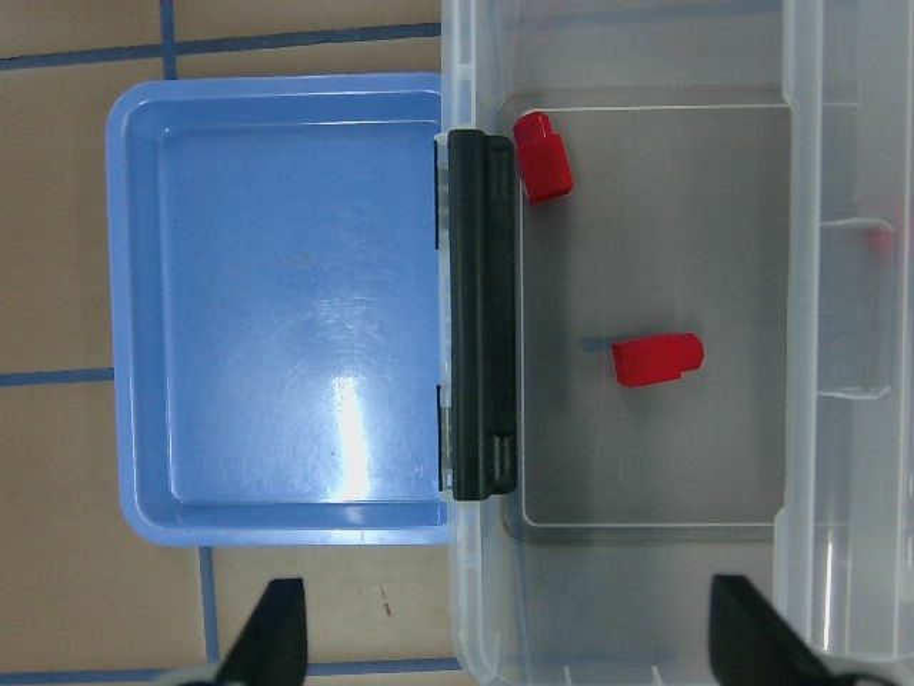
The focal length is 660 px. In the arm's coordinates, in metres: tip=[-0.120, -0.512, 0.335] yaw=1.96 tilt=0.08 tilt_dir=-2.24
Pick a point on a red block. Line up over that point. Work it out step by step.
Red block: pixel (659, 358)
Spot straight below the gripper: (498, 450)
Offset right in the picture ≈ 0.113 m
Offset up in the picture ≈ 0.037 m
Picture right, in the arm's axes = (cos(yaw), sin(yaw)) = (cos(1.96), sin(1.96)) = (-0.379, 0.925)
Picture up, in the arm's axes = (-sin(yaw), cos(yaw)) = (-0.925, -0.379)
Move = offset right × picture right + offset up × picture up = 0.113 × (-0.379, 0.925) + 0.037 × (-0.925, -0.379) = (-0.077, 0.091) m
Goal = tip + move = (-0.120, -0.512) + (-0.077, 0.091) = (-0.197, -0.421) m
Length of the move = √((-0.077)² + 0.091²) = 0.119 m
Lined up before the move (within 0.02 m)? 0.119 ≥ 0.02, so no
